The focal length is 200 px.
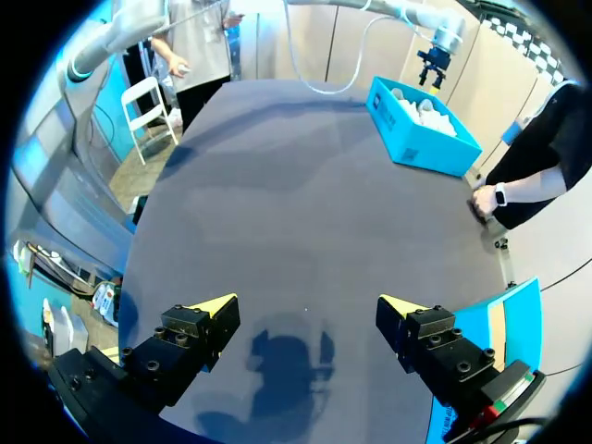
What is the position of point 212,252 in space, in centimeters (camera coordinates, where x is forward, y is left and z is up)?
(32.5, 17.8, -4.5)

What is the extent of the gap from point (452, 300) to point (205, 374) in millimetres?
498

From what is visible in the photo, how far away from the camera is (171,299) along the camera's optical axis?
27.2 centimetres

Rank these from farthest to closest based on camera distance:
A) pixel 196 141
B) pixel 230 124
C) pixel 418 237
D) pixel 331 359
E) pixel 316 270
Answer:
1. pixel 230 124
2. pixel 196 141
3. pixel 418 237
4. pixel 316 270
5. pixel 331 359

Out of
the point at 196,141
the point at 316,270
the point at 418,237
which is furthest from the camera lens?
the point at 196,141

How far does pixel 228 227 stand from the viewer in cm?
35.2

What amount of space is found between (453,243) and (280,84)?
0.892 m

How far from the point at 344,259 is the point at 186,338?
0.307 m

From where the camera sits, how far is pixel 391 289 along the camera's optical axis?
32.2 centimetres

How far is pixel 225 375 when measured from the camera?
0.226 meters

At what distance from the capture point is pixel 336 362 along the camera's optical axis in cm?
25.7

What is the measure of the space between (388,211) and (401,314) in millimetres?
354

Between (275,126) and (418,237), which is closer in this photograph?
(418,237)

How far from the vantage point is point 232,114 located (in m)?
0.547

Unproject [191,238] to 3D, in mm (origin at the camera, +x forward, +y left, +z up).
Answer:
(333, 230, -21)

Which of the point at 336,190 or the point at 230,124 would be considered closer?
the point at 336,190

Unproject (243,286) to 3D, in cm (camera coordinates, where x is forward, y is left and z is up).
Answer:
(30.3, 11.0, -9.8)

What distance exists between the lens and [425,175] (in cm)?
48.5

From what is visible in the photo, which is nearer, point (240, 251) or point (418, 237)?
point (240, 251)

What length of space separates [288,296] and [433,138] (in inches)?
19.84

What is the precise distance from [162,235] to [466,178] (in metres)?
0.925

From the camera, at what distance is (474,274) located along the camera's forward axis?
34.7cm

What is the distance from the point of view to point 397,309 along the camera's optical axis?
0.089 metres
